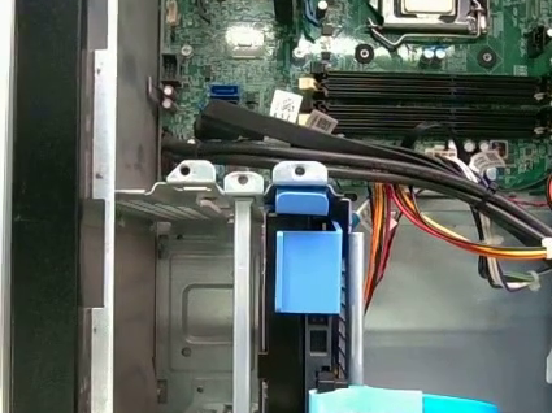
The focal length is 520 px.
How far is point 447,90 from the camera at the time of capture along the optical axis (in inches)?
12.04

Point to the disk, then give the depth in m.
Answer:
(307,272), 0.162 m

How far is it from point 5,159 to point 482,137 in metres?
0.290

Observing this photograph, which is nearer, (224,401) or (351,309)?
(351,309)

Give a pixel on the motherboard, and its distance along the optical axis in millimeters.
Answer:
[405, 48], 314 millimeters

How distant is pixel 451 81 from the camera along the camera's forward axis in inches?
12.09

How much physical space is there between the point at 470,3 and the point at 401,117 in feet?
0.275

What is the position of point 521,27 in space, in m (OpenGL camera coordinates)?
(0.151, 0.109, -0.316)

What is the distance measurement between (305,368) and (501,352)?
204 millimetres

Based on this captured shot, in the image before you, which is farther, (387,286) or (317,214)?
(387,286)

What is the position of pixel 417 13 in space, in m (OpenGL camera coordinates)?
(0.085, 0.115, -0.312)

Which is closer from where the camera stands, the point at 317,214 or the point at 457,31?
the point at 317,214

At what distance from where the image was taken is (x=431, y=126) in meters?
0.285

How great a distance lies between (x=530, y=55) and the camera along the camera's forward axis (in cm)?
31.1

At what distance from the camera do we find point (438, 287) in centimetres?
31.7

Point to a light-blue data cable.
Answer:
[405, 408]

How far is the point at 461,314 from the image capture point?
0.315 m

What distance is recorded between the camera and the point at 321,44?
1.033 ft

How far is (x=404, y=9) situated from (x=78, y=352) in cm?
26.6

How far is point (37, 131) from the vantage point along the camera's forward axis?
149 mm
